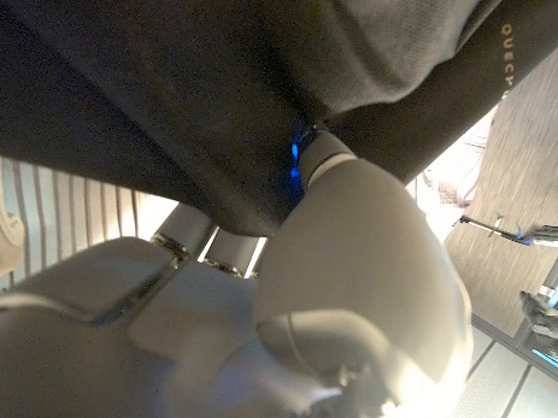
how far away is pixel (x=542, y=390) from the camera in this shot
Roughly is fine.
1.48 m.
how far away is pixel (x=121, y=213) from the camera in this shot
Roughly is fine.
0.29 m.
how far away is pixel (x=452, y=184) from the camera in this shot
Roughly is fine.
0.83 m.
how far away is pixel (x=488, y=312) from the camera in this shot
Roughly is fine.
1.87 m.
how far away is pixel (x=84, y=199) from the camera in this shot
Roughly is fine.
0.28 m.
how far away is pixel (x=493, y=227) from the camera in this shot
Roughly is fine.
1.79 m.
